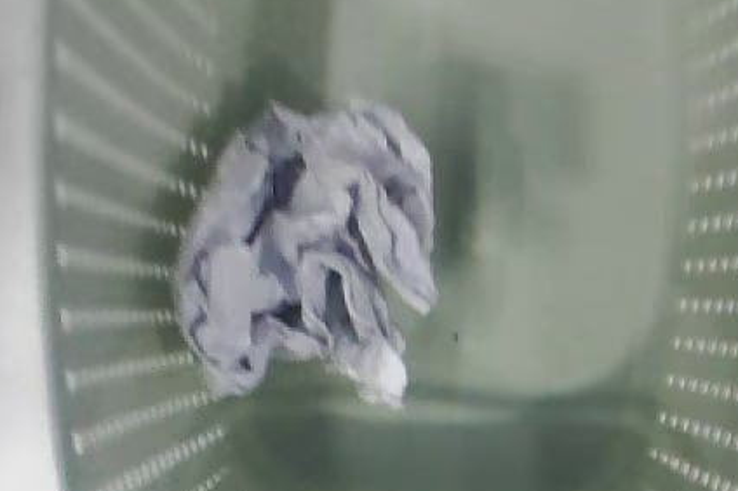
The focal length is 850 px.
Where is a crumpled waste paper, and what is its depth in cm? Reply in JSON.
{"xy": [310, 248], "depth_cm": 21.4}
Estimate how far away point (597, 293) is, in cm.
25.1
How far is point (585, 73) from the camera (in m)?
0.24
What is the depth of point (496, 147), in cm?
24.6
